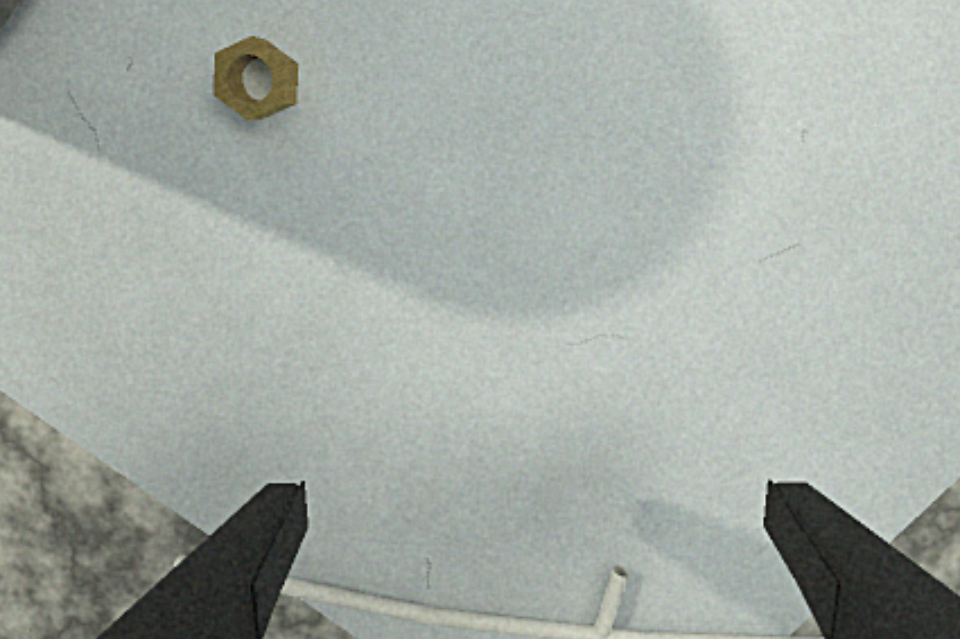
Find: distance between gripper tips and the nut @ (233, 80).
About 4.4 inches from the nut @ (233, 80).
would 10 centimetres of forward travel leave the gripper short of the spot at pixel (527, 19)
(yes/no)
no
